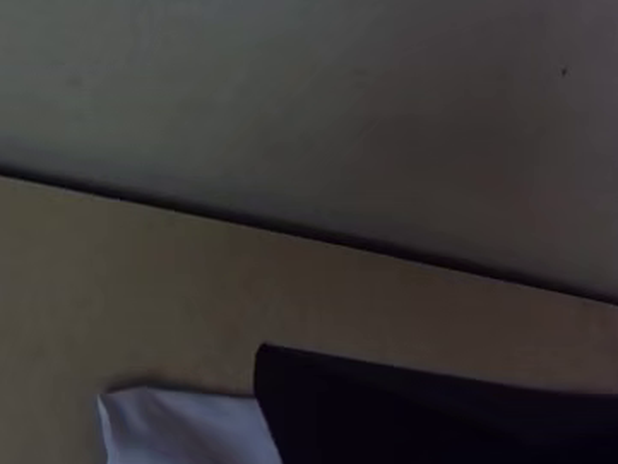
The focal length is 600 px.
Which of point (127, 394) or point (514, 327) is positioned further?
point (514, 327)

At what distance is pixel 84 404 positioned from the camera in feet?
0.813

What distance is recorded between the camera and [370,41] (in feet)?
0.838

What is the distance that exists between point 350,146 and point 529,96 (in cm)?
10.1

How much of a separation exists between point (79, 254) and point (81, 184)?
5.2 centimetres

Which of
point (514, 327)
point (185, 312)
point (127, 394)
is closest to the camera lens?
point (127, 394)

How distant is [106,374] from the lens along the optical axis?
0.261m

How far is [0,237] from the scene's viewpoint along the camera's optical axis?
27.3 centimetres

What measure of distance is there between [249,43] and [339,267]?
15.0cm

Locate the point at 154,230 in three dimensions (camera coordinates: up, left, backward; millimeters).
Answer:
(1, 83, -313)

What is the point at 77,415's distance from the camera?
244mm

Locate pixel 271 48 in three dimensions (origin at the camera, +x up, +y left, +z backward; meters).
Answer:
(0.080, 0.014, -0.254)

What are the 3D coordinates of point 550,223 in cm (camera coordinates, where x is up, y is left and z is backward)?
(0.4, -16.4, -37.0)

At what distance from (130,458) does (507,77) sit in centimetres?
24.9

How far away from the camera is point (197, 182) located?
12.72 inches

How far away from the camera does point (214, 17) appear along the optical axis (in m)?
0.239

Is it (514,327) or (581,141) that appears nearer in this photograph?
(581,141)

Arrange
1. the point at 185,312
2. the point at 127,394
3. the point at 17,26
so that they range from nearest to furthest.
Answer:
the point at 17,26, the point at 127,394, the point at 185,312

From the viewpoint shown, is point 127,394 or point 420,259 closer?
point 127,394

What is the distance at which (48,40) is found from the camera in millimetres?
236

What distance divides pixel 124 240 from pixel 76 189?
0.051 meters

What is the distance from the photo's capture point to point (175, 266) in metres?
0.307

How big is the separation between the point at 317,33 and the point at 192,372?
0.552 feet
